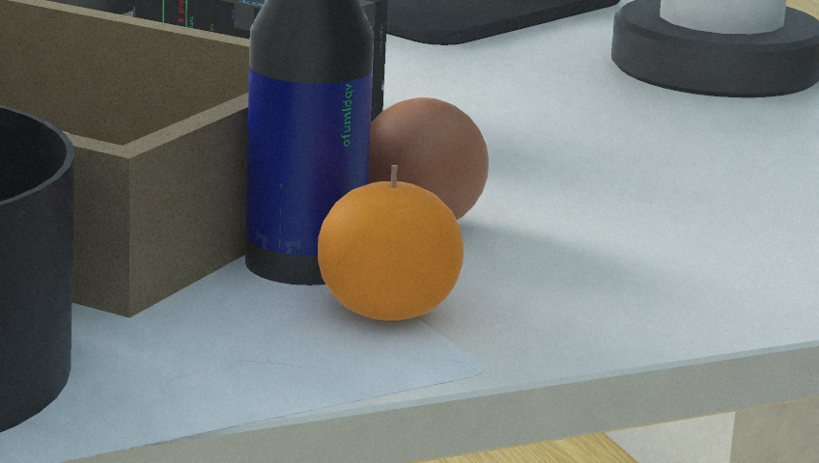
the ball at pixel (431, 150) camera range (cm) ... 98.5
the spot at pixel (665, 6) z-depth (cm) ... 131.4
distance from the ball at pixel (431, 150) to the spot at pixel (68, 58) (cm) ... 24.3
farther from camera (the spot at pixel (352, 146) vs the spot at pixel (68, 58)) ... spot at pixel (68, 58)
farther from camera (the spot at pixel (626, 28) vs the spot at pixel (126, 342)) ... spot at pixel (626, 28)
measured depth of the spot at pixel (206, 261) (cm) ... 94.7
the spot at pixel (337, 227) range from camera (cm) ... 88.7
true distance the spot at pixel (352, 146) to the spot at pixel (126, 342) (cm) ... 14.2
